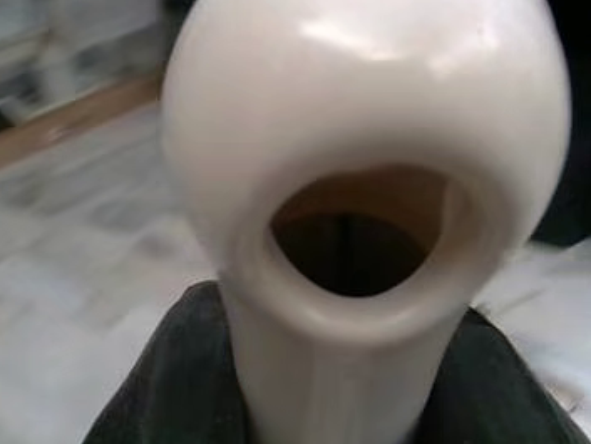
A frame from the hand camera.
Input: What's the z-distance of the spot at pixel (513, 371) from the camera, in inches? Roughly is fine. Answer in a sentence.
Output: The distance between the lens and the spot at pixel (513, 371) is 3 inches.
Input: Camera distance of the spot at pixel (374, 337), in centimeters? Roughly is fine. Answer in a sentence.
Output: From the lens, the spot at pixel (374, 337) is about 6 centimeters away.
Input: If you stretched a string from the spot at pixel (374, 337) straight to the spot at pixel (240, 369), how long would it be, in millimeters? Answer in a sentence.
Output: The distance from the spot at pixel (374, 337) to the spot at pixel (240, 369) is 15 millimeters.
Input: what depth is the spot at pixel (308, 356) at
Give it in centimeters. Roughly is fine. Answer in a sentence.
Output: Seen from the camera, the spot at pixel (308, 356) lies at a depth of 6 centimeters.
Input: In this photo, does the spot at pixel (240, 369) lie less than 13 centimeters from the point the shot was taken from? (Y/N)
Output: Y.
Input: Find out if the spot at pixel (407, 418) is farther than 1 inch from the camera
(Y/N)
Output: Y.
